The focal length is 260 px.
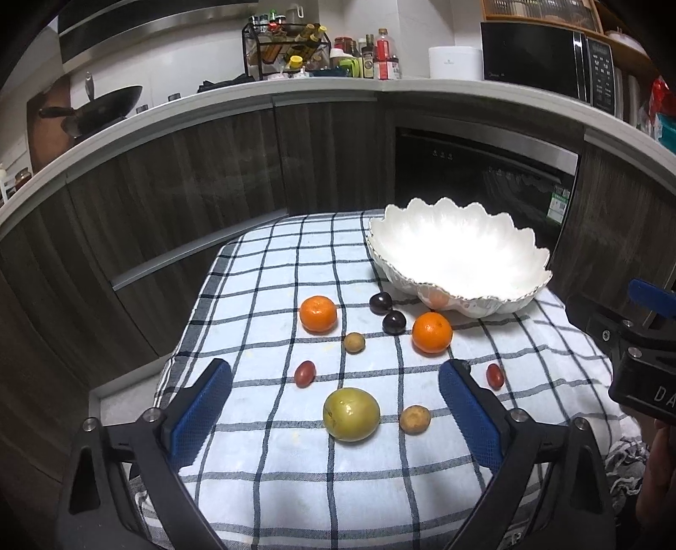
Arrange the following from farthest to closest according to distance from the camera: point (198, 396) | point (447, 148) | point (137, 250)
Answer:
point (447, 148), point (137, 250), point (198, 396)

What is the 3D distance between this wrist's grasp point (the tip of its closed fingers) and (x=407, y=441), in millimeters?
137

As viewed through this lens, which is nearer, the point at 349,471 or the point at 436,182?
the point at 349,471

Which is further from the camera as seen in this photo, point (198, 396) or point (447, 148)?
point (447, 148)

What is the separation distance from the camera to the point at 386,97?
68.5 cm

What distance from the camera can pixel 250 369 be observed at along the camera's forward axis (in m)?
0.27

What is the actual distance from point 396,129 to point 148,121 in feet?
2.43

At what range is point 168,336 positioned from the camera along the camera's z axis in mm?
727

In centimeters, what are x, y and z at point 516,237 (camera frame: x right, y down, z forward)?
(31.1, -8.6, 35.5)

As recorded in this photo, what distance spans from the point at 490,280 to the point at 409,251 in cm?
14.5

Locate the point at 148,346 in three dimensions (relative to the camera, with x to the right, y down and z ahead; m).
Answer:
(-0.625, 0.199, 0.696)

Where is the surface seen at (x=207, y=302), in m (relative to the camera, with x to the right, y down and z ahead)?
(-0.188, 0.022, 0.353)

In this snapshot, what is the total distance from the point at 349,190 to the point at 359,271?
0.53 meters

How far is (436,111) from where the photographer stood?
577 mm

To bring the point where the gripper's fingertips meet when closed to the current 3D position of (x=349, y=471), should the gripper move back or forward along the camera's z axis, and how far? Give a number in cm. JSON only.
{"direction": "forward", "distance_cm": 4.6}

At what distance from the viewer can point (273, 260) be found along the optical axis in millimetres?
435

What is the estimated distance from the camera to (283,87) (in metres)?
0.52

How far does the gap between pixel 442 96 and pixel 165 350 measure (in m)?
1.18

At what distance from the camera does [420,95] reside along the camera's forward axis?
1.928 ft

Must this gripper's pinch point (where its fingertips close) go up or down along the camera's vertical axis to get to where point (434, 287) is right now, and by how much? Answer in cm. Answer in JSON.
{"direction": "up", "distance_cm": 3.5}

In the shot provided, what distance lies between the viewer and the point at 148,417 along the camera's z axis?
0.06 meters

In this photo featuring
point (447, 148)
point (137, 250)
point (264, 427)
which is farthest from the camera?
point (447, 148)

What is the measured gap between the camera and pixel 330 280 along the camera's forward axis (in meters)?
0.39

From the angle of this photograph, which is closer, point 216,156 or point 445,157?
point 216,156

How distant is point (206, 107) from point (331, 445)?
707mm

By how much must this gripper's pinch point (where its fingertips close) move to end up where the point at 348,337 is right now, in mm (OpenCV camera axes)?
(17, 19, 148)

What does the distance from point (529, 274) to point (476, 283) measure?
89 millimetres
